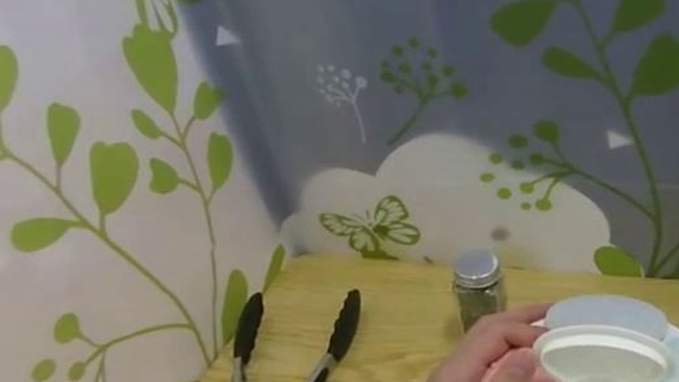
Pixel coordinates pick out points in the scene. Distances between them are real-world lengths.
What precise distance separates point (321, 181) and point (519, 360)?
0.42 meters

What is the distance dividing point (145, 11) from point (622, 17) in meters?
0.39

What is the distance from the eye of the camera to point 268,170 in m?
0.76

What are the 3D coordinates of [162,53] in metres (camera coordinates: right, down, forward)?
(-0.144, -0.131, 0.618)

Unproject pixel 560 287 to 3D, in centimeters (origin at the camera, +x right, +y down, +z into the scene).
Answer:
(22.9, 11.5, 65.8)

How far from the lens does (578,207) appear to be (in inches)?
24.29

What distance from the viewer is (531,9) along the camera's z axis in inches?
19.95

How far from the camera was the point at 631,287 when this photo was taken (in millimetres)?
642

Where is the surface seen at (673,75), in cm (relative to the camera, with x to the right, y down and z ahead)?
(26.6, -10.6, 48.3)

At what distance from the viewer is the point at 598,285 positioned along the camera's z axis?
0.65 meters

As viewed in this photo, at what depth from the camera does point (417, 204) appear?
27.21 inches

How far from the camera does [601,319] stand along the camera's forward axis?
0.37m

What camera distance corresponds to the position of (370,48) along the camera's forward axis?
0.59 m

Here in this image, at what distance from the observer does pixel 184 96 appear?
0.65 metres
